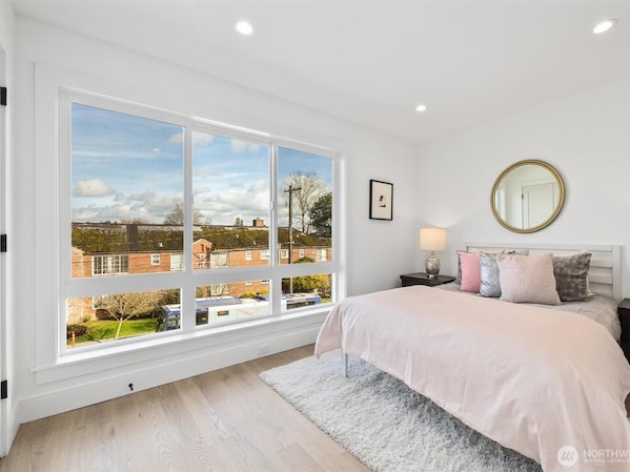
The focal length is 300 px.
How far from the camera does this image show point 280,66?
8.28 ft

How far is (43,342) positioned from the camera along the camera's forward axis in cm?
206

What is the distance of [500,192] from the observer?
11.4 ft

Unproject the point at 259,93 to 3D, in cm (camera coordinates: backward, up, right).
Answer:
(-298, 140, -54)

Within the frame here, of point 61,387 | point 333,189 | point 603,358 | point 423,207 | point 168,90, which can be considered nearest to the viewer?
point 603,358

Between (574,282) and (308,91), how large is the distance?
2.93m

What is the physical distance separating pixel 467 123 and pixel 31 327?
14.9 feet

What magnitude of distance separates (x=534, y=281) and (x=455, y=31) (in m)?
1.99

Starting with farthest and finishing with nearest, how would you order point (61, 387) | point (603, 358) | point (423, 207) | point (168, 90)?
point (423, 207) → point (168, 90) → point (61, 387) → point (603, 358)

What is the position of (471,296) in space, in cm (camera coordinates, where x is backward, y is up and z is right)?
(-242, -49, 127)

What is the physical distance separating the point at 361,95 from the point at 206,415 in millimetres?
3020

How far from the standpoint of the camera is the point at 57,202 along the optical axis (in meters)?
2.12

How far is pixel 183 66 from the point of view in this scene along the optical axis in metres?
2.57

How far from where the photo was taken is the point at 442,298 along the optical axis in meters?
2.38

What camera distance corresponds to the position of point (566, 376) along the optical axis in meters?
1.24

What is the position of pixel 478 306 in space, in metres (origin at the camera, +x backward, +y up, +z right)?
(-2.10, -0.49, 1.15)

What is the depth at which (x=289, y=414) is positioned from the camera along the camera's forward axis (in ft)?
6.72

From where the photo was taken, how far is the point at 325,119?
3.47 metres

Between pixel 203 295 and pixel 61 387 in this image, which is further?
pixel 203 295

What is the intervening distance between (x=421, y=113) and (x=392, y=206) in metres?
1.24

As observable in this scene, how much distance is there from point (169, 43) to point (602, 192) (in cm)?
391

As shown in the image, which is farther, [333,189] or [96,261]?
[333,189]

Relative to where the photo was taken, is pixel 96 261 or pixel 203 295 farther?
pixel 203 295
